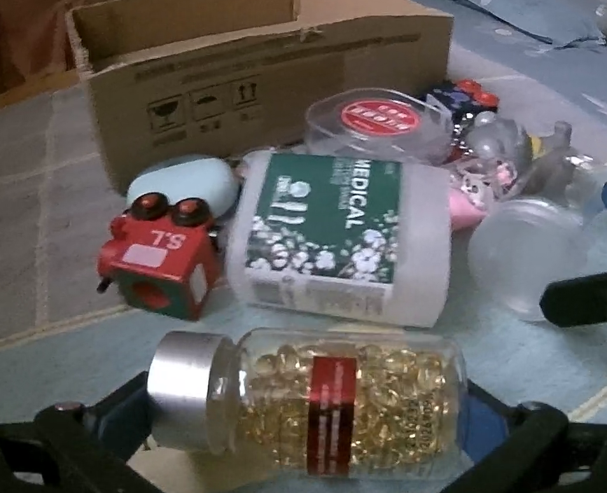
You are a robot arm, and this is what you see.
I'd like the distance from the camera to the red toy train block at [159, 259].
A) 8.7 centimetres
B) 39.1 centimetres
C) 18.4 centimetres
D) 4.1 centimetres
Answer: C
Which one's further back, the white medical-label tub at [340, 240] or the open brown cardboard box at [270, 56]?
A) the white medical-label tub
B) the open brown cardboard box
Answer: B
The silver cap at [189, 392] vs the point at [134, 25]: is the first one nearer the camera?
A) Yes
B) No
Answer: A
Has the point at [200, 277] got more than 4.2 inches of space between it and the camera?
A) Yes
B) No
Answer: A
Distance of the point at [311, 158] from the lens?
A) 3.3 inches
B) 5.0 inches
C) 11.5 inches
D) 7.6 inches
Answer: D
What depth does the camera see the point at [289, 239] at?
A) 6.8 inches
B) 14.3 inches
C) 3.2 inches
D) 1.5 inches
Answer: A
